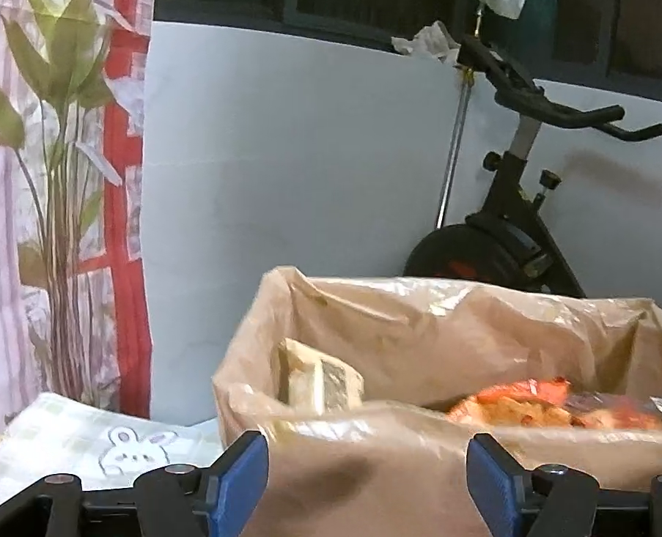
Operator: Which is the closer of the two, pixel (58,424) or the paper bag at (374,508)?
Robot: The nearer one is the paper bag at (374,508).
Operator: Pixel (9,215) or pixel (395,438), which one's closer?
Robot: Pixel (395,438) is closest.
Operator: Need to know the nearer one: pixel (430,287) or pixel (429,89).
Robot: Should be pixel (430,287).
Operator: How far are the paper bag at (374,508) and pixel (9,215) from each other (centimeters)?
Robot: The distance is about 51.3 cm.
